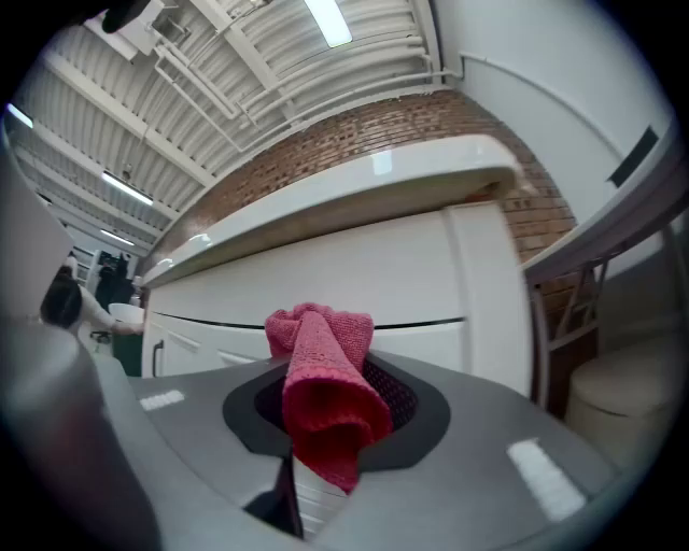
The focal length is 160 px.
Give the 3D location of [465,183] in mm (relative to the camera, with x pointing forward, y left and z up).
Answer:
(103, -97, 72)

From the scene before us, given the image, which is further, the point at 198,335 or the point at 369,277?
the point at 198,335

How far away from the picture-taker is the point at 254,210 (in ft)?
0.56

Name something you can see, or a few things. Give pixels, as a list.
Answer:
- cloth (320, 398)

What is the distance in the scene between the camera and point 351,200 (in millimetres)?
129

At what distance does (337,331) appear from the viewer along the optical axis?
0.10 meters

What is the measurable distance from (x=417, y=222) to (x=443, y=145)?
0.07 m

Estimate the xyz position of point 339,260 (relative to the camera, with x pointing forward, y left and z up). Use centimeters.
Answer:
(15.4, 0.5, 1.1)

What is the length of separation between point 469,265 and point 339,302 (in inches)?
4.43

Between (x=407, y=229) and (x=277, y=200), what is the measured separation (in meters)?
0.14

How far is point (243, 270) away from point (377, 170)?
204mm

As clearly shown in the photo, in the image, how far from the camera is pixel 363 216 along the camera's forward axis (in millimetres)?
146

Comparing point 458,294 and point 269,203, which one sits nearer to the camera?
point 458,294

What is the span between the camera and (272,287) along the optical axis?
0.17 m

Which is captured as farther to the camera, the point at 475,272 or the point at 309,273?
the point at 309,273

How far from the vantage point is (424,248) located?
128 mm

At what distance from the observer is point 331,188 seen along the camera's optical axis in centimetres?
13.4

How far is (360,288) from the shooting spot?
0.454 ft
